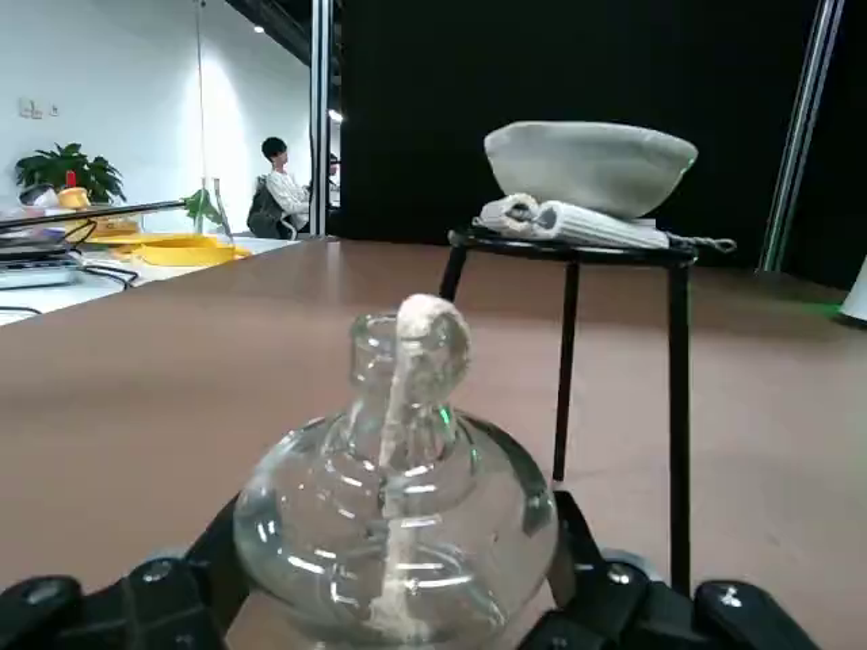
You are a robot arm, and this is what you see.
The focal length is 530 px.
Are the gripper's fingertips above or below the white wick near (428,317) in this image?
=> below
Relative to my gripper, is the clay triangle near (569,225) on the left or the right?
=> right
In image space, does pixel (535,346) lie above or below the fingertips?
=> above
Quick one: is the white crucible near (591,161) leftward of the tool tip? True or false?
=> false
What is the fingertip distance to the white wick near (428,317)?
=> 0.069m
